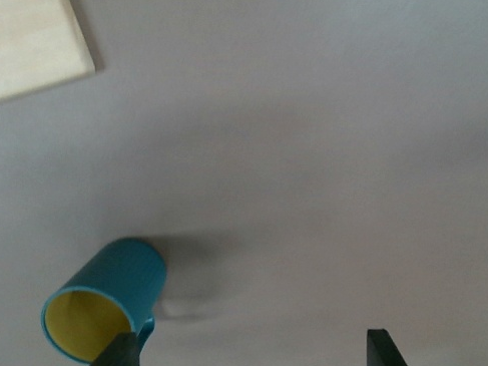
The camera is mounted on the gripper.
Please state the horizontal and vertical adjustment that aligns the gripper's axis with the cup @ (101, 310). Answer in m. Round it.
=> Shift 0.16 m to the left and 0.08 m down.
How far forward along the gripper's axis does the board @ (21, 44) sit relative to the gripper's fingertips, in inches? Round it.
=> 7 in along the approach axis.
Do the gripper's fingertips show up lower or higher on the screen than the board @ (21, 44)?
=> In the 2D image, the gripper's fingertips appear lower than the board @ (21, 44).
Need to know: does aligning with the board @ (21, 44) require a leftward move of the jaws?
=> yes
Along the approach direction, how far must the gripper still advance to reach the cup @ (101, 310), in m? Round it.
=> Estimated 0.21 m.
